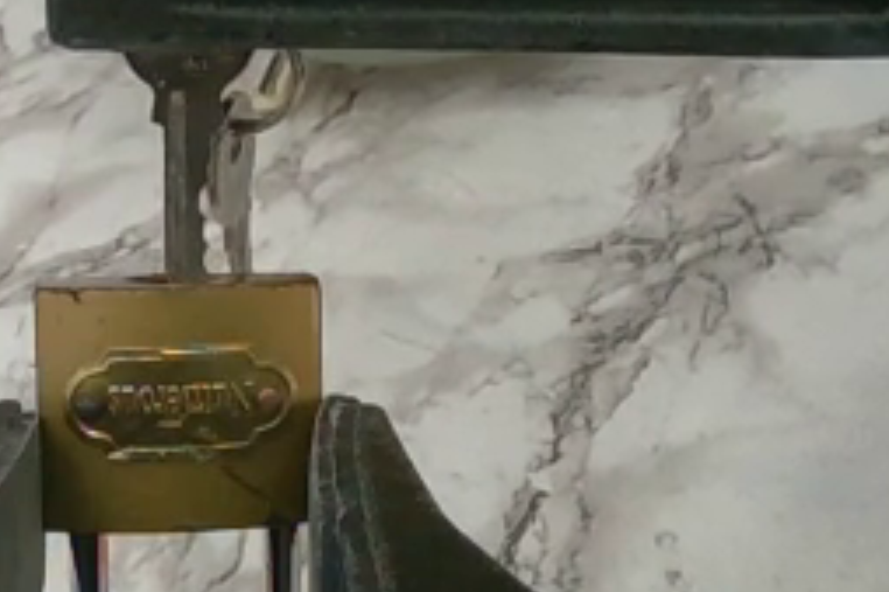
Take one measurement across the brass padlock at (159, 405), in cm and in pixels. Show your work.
Physical span ≈ 2.8 cm
Edges: (41, 408), (321, 401)
Span in pixels = sqrt((321 - 41)^2 + (408 - 401)^2) = 280 px
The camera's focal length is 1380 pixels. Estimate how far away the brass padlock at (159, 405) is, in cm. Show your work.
Depth = focal length * physical span / span in pixels = 1380 * 2.8 / 280 = 13.8 cm
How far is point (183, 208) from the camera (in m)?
0.150
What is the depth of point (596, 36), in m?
0.126
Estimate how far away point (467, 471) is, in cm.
38.9
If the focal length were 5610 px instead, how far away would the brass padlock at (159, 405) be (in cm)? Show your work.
Depth = focal length * physical span / span in pixels = 5610 * 2.8 / 280 = 56.1 cm
